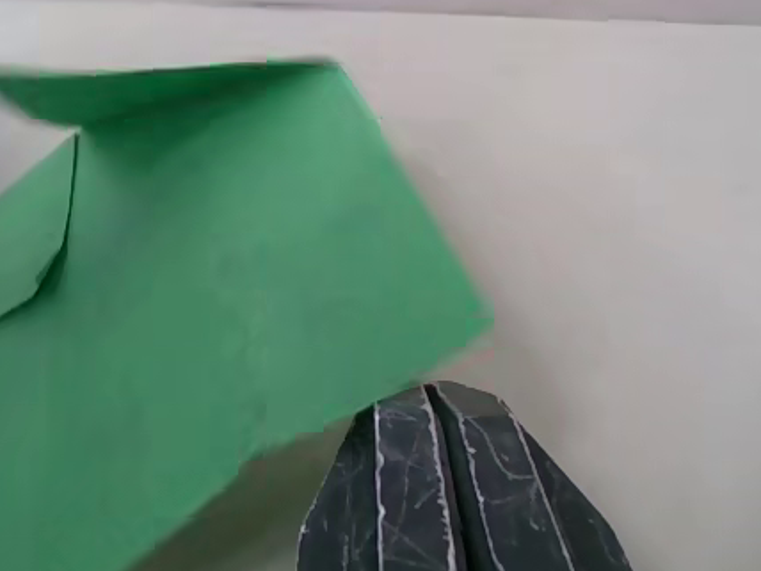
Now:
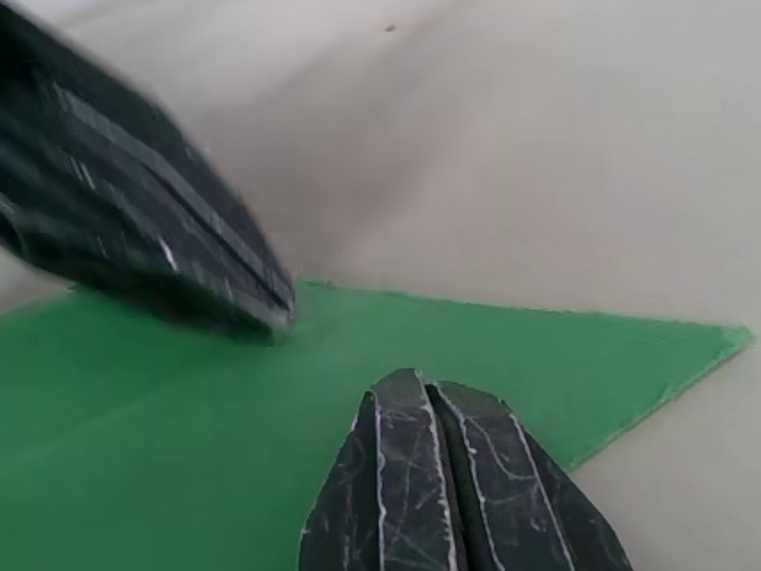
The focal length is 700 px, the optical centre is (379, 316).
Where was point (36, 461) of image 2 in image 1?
out of view
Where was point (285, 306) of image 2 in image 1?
moved
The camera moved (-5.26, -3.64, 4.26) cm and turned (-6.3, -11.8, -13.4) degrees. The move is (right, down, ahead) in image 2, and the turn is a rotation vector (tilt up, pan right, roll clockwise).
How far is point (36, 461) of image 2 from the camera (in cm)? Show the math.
In image 1: out of view, so can't triangulate
Depth ≈ 10.4 cm
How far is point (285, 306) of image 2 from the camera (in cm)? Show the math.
In image 1: it moved, so can't triangulate
Depth ≈ 10.4 cm
